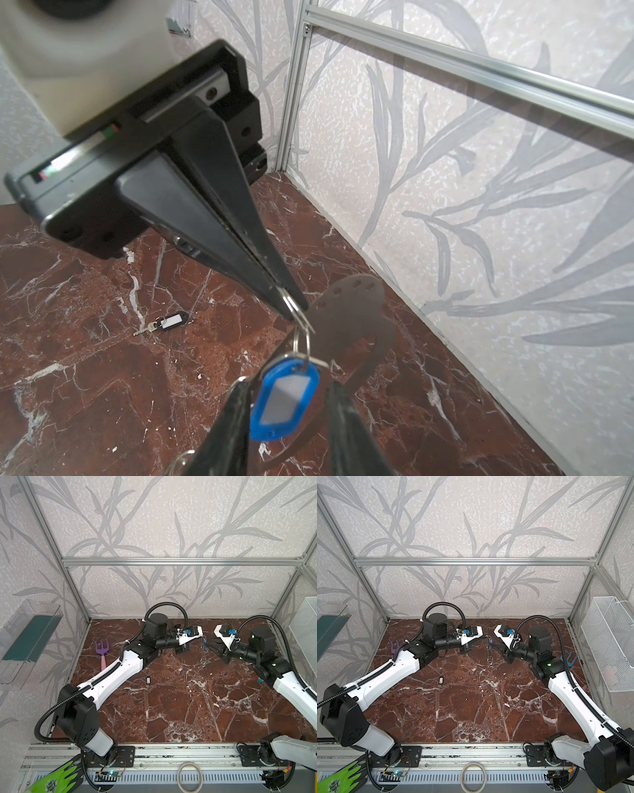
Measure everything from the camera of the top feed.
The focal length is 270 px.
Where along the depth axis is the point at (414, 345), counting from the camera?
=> approx. 51.3 cm
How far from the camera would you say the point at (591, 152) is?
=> approx. 38.0 cm
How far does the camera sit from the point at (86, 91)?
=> approx. 8.3 cm
